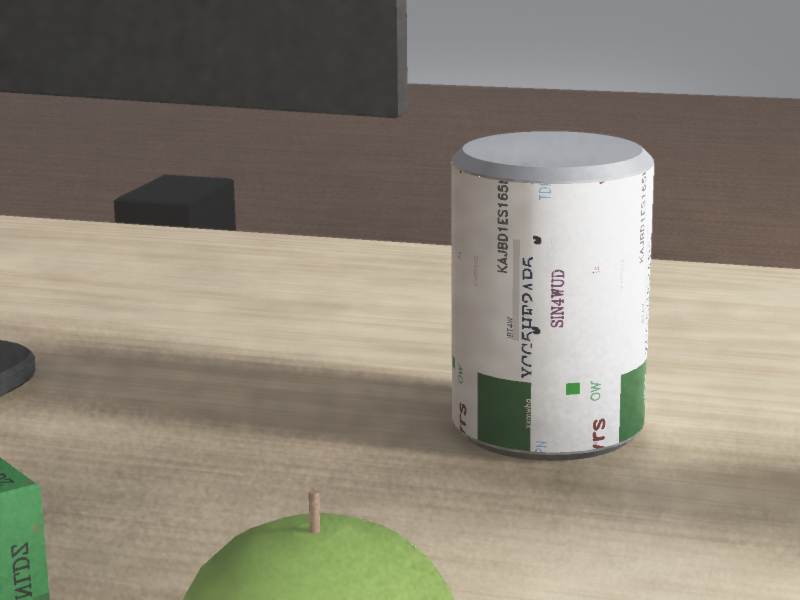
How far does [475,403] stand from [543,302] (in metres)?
0.051

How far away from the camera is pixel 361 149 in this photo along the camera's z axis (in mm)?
4167

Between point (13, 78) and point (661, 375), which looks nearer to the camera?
point (13, 78)

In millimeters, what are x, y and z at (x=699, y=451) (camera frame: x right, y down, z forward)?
(111, 56, 610)

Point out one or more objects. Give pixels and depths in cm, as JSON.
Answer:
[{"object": "can", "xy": [550, 292], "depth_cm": 58.0}]

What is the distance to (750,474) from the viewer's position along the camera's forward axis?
0.589m

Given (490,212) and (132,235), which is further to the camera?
(132,235)

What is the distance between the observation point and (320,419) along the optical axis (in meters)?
0.646

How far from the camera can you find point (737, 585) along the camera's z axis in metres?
0.506

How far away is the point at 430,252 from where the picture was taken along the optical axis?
0.886m

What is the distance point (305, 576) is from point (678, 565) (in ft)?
0.599

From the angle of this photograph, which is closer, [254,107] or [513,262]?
[254,107]

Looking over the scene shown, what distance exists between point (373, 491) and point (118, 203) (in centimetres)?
185.5

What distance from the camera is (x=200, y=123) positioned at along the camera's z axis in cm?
453.3

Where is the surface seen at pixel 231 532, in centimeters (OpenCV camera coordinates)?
(-5.6, 7.7, 54.7)

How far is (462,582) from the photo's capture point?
51.0cm

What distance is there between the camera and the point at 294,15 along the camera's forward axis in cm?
52.2

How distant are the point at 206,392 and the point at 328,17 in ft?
0.697
